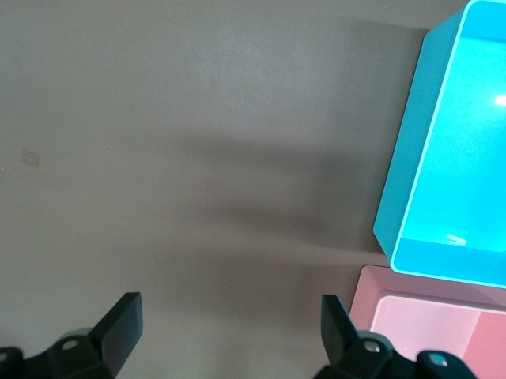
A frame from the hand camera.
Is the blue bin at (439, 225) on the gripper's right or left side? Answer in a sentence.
To grasp the blue bin, the jaws have to slide right.
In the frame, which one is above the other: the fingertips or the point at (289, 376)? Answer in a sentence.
In the frame, the fingertips are above the point at (289, 376).
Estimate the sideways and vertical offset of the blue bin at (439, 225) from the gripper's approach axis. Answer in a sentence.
Aligning the claw with the blue bin at (439, 225) in gripper coordinates takes 30.7 cm to the right and 3.2 cm down.
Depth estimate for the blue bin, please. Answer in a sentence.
From the lens, the blue bin is about 48.1 cm away.
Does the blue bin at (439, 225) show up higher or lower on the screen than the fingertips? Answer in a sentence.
In the picture, the blue bin at (439, 225) appears higher than the fingertips.
